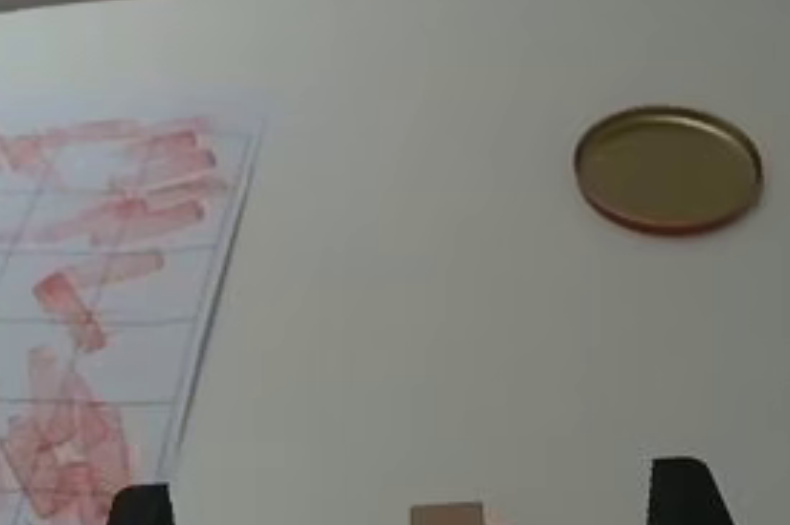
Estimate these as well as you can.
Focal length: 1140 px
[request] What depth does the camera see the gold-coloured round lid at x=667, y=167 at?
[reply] Approximately 401 mm
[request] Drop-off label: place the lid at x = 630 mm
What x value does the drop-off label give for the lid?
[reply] 630 mm
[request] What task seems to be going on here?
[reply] Unclear; perhaps wiping or picking something up
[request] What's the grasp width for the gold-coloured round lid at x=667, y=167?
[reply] Approximately 64 mm
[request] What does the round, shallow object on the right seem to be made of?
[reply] Metal, by the look of it
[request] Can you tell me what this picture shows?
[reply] A pale surface holds a shallow round gold-coloured lid on the right and a white sheet with grid lines and reddish marker-like strokes on the left, with dark gripper tips and a small brownish block at the bottom edge.
